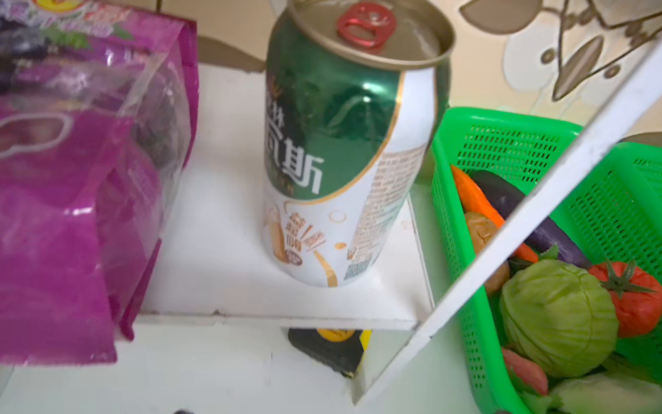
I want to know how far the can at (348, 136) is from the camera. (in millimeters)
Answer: It's about 108 mm away.
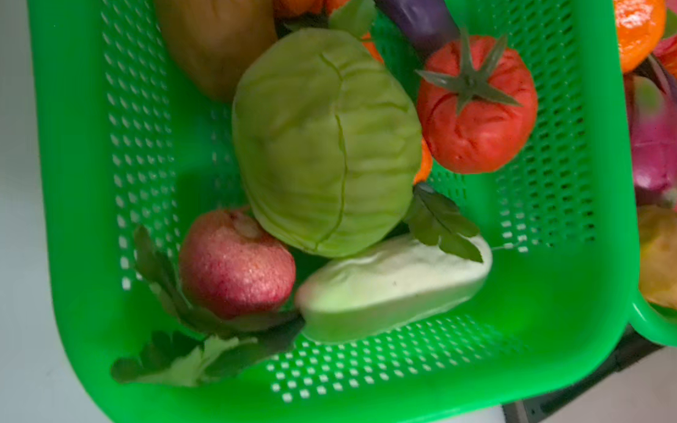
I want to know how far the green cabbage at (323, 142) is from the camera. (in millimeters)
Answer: It's about 173 mm away.
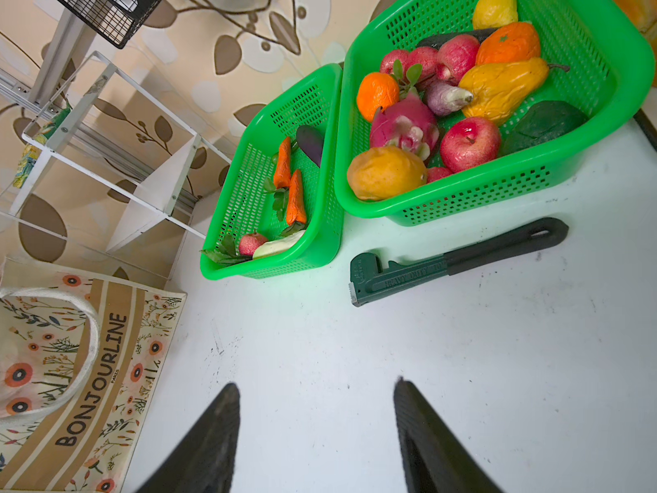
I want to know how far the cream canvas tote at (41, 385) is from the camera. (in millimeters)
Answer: It's about 406 mm away.
